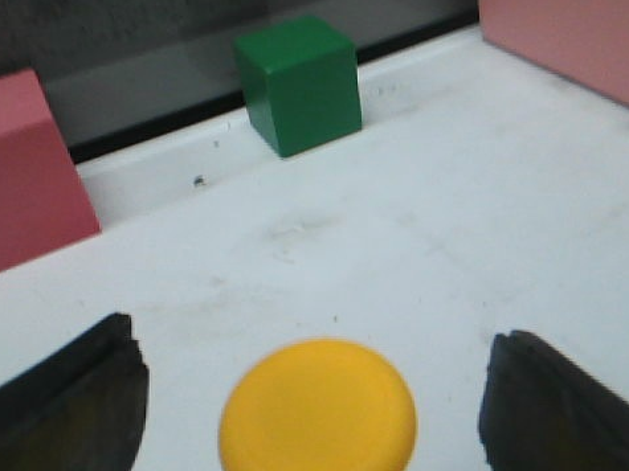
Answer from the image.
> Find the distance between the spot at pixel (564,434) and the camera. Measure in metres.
From the lens, the spot at pixel (564,434) is about 0.089 metres away.
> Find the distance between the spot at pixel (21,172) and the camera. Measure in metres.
From the lens, the spot at pixel (21,172) is about 0.276 metres away.
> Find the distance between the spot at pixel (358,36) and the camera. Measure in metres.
From the lens, the spot at pixel (358,36) is about 0.397 metres away.
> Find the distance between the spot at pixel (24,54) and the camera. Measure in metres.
From the lens, the spot at pixel (24,54) is about 0.321 metres away.
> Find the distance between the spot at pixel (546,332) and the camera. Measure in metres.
From the lens, the spot at pixel (546,332) is about 0.224 metres away.
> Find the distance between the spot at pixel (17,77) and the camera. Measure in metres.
From the lens, the spot at pixel (17,77) is about 0.308 metres away.
